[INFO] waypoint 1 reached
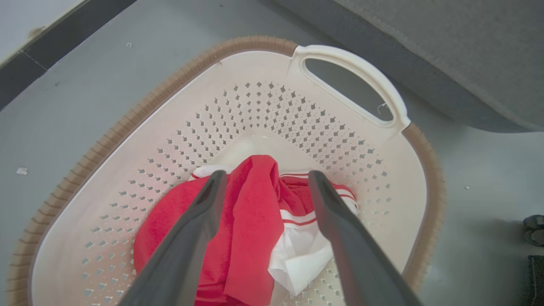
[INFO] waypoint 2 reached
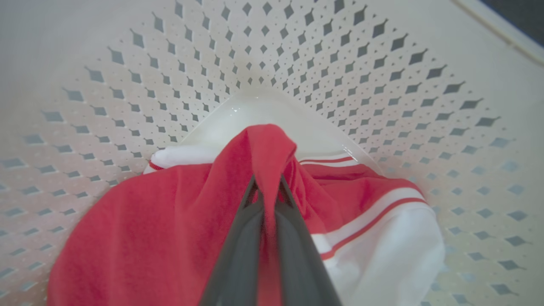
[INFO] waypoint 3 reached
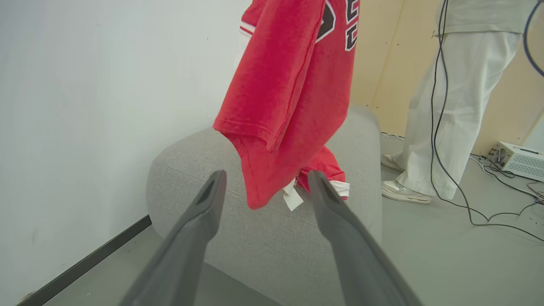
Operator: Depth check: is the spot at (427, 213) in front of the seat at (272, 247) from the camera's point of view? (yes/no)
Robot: No
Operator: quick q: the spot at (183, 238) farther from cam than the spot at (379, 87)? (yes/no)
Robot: No
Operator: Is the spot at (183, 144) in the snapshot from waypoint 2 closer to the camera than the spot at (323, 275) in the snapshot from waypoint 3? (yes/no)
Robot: Yes
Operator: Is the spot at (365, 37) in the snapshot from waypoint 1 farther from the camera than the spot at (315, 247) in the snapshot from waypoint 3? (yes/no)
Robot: No
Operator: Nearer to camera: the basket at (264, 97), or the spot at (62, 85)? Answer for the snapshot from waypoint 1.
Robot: The basket at (264, 97)
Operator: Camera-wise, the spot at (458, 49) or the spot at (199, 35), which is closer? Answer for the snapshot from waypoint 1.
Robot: The spot at (458, 49)
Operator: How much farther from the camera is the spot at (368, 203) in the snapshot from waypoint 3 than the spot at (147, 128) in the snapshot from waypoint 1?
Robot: 22.0 cm
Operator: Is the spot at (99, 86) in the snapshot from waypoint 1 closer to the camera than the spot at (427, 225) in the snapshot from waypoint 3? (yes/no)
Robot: Yes
